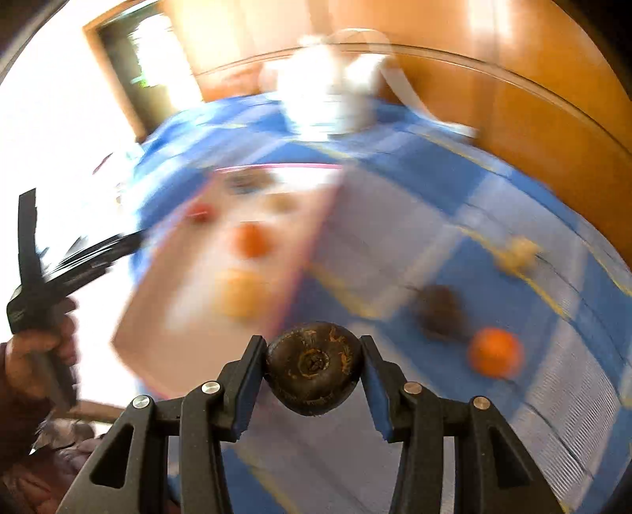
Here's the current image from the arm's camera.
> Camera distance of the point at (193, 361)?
20.4 centimeters
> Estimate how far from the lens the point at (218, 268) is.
25.9 centimeters
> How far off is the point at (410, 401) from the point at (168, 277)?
29.6 centimeters
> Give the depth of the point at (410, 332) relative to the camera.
18.8 centimeters
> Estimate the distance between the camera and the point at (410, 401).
7.0 centimeters
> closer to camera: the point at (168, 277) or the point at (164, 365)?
the point at (164, 365)
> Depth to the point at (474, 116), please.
29.0 centimeters
